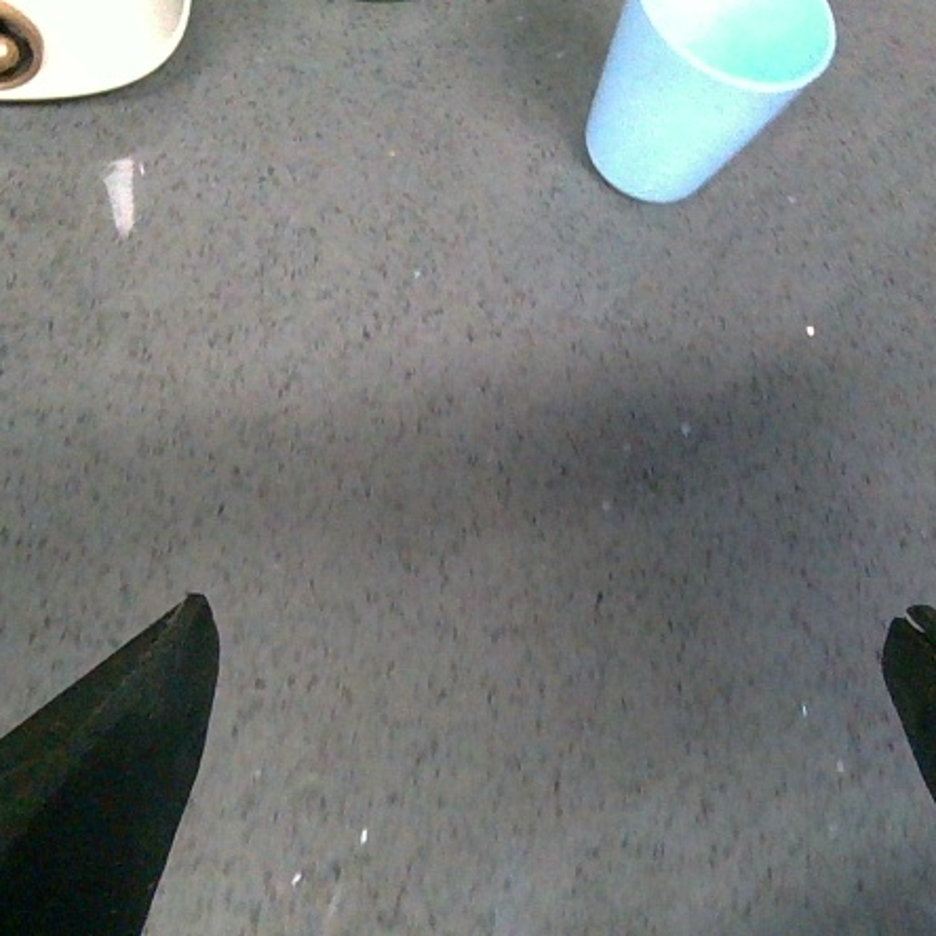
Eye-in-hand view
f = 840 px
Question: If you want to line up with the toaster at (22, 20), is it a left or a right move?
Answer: left

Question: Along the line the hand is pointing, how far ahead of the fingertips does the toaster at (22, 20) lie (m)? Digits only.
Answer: 0.212

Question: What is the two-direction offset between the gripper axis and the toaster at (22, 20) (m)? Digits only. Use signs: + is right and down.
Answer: -0.146, -0.057

